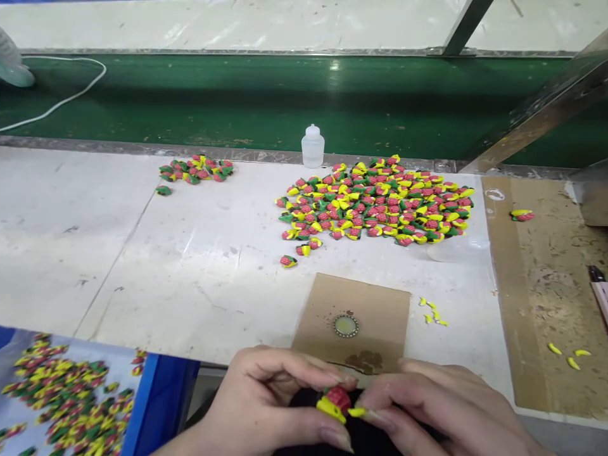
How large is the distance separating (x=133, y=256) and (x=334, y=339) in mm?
337

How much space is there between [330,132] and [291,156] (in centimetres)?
10.8

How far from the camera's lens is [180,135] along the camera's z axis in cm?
41.9

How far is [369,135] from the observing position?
385 millimetres

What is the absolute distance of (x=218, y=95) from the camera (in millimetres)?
460

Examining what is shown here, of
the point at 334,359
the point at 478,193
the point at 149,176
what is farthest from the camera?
the point at 149,176

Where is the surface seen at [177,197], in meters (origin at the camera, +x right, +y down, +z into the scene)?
(-0.223, -0.071, 0.352)

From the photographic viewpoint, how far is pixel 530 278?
0.856 ft

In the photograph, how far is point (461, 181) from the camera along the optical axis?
0.322 meters

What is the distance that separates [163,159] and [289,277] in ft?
1.250

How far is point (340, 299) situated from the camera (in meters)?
0.258

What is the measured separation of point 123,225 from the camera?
13.44 inches

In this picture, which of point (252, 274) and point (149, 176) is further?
point (149, 176)

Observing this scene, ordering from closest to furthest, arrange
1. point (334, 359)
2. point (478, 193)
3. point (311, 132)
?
point (334, 359), point (311, 132), point (478, 193)

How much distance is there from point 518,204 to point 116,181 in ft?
2.269

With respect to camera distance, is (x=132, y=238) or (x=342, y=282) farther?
(x=132, y=238)

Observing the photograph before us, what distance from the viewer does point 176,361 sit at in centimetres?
36.5

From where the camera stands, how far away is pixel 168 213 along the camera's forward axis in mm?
341

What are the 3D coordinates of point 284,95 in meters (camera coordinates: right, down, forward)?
(-0.042, -0.385, 0.438)

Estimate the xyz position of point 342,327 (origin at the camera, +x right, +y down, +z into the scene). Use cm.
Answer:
(4.7, 16.1, 24.0)

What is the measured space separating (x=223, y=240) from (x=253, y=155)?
0.219 meters

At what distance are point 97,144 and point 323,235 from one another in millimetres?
534

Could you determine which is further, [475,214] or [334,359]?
[475,214]
